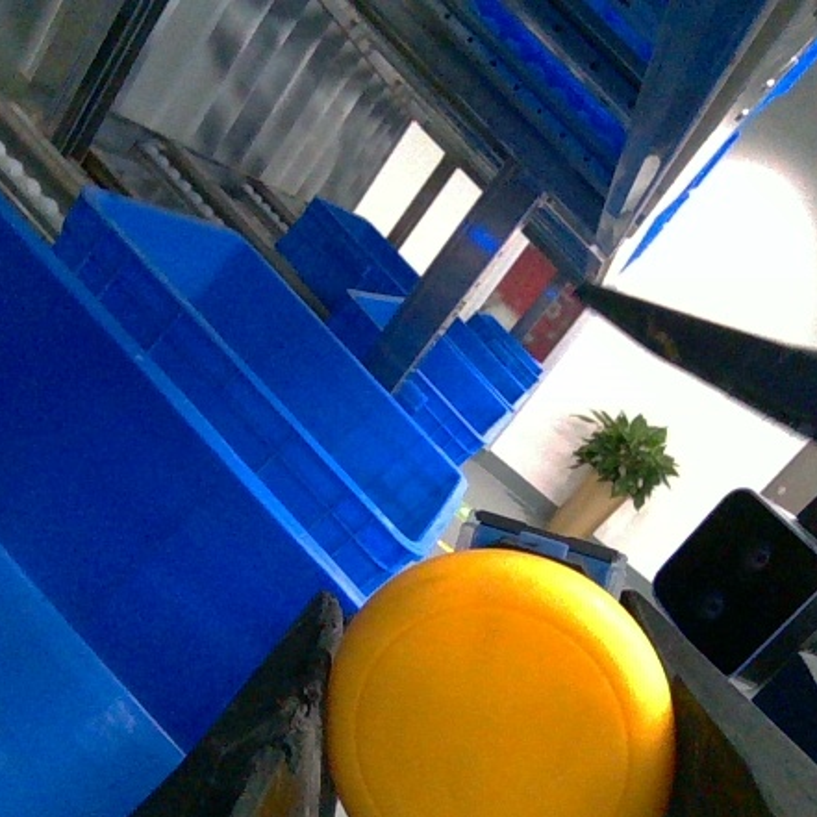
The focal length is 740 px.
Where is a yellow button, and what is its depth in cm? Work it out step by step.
Position in the image: (501, 719)
Opposite edges: (328, 718), (673, 718)
Span in the image = 673 - 328 = 345 px
Physical span ~ 3.8 cm
Depth = focal length * physical span / span in the image = 740 * 3.8 / 345 = 8.2 cm
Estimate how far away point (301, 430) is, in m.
0.63
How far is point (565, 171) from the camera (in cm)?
89.6
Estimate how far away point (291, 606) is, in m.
0.46
